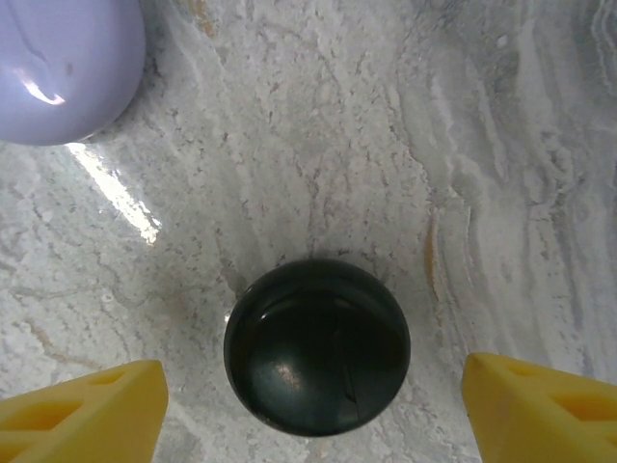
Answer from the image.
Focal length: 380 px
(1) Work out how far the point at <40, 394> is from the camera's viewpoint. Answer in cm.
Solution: 7.3 cm
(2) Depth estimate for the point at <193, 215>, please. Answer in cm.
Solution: 10.3 cm
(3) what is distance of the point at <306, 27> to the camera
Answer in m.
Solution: 0.093 m
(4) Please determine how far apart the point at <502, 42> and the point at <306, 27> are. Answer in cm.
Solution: 5.0 cm
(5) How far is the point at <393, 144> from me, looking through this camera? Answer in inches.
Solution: 4.0 in
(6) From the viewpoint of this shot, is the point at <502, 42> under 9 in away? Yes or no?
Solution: yes
